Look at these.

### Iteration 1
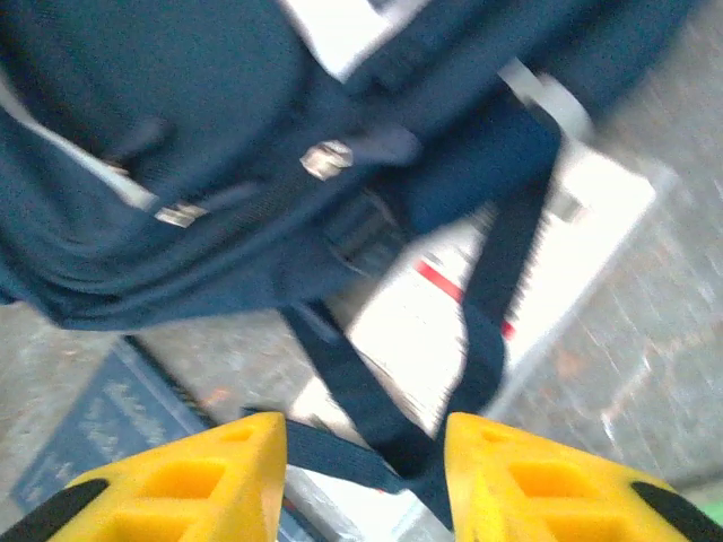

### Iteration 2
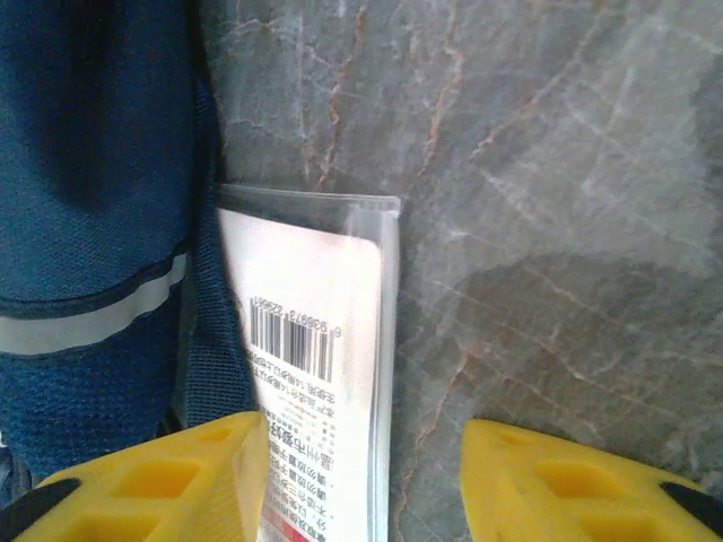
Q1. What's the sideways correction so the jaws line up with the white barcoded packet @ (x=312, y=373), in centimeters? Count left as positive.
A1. 1.3

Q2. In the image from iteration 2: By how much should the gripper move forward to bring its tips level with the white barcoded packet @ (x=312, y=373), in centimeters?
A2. 1.4

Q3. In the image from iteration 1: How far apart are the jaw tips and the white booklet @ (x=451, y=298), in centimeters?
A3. 13.0

